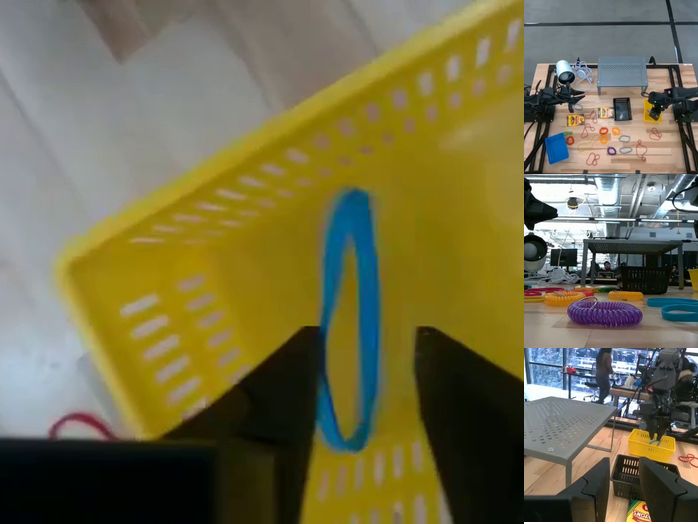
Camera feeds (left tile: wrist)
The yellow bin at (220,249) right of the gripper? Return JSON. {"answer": false}
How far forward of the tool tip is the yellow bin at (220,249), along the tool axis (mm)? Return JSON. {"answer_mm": 62}
